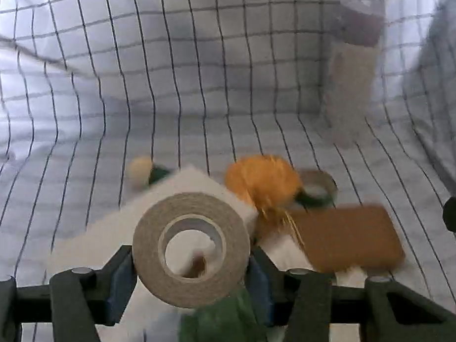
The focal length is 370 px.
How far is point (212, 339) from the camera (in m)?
0.240
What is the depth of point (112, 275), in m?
0.110
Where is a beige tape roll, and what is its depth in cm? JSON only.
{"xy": [188, 211], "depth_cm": 14.1}
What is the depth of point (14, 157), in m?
0.457
